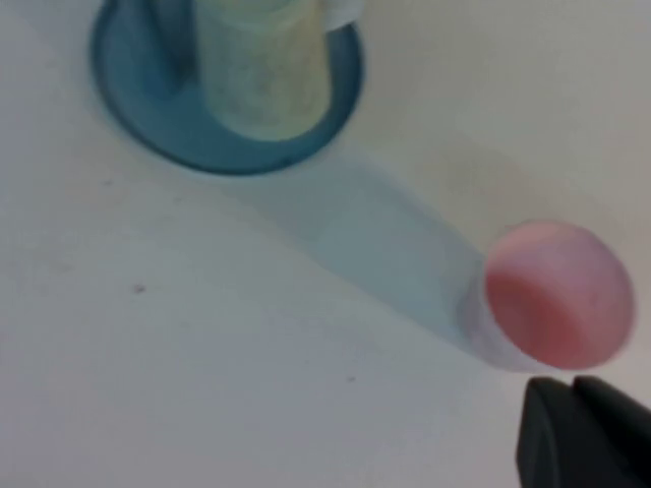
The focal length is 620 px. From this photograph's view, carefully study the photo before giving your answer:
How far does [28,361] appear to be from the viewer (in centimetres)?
36.9

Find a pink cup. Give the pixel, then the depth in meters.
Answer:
(554, 294), 0.372 meters

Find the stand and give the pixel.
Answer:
(203, 154)

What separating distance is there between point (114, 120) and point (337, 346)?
0.21 m

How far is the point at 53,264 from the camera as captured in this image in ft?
1.27

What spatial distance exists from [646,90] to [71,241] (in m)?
0.42

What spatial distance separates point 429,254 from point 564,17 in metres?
0.23

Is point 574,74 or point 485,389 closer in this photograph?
point 485,389

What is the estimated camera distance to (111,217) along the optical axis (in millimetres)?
399

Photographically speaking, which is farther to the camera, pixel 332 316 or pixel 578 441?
pixel 332 316

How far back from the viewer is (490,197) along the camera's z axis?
425 millimetres

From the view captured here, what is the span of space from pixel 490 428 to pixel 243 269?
0.595 ft

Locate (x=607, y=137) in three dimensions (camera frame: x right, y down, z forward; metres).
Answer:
(0.204, -0.086, 0.448)

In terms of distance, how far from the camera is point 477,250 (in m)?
0.41

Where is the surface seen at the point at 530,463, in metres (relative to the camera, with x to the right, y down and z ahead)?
(0.037, 0.037, 0.111)

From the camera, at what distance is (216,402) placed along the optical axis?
37.0 centimetres

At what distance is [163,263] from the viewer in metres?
0.39

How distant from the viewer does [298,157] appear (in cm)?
42.2

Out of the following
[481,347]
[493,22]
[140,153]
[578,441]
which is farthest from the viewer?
[493,22]
